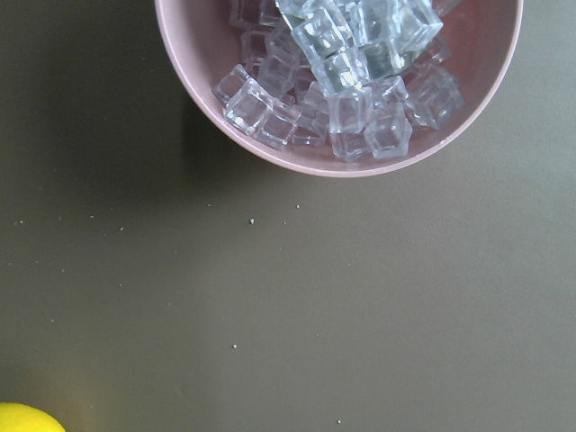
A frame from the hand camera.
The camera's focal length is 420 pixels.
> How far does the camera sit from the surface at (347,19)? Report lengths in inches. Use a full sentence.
The camera sees the surface at (347,19) at a depth of 9.1 inches.
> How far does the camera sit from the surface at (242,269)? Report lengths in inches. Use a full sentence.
The camera sees the surface at (242,269) at a depth of 12.8 inches.
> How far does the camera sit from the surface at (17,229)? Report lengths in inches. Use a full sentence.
The camera sees the surface at (17,229) at a depth of 12.3 inches.
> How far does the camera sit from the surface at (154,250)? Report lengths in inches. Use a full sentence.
The camera sees the surface at (154,250) at a depth of 12.6 inches.
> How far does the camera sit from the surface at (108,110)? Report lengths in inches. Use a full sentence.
The camera sees the surface at (108,110) at a depth of 12.2 inches.
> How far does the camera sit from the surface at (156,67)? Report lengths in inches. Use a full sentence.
The camera sees the surface at (156,67) at a depth of 12.3 inches.
